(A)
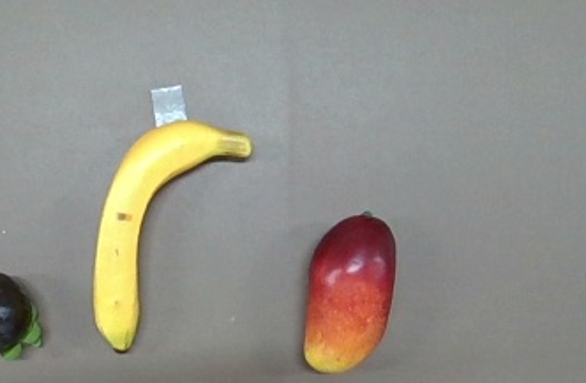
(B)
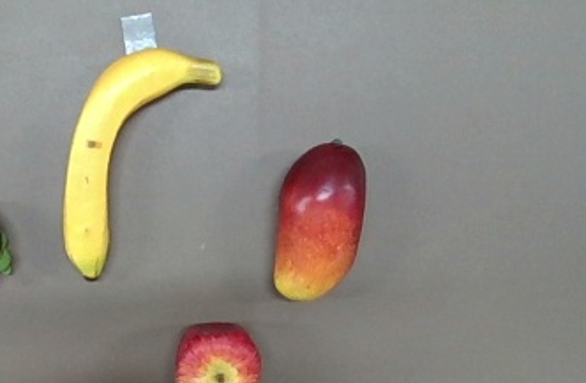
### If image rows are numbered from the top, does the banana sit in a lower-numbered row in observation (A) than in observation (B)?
No.

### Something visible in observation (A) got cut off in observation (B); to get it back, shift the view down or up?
Up.

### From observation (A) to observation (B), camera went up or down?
Down.

